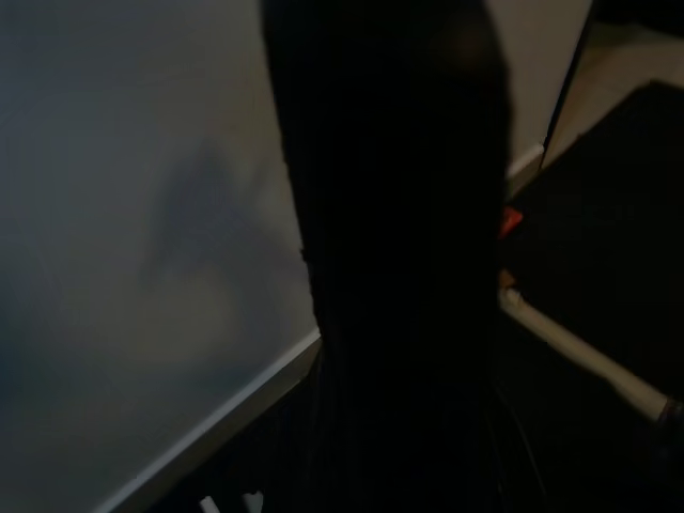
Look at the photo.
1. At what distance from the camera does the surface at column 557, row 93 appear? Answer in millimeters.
About 930 millimeters.
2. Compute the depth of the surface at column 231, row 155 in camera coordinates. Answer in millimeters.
About 440 millimeters.
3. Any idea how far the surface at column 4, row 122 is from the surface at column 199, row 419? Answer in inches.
About 21.4 inches.
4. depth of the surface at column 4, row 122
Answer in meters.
About 0.304 meters.
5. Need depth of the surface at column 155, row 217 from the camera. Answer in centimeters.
About 43.6 centimeters.
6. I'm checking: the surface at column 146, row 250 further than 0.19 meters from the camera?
Yep.
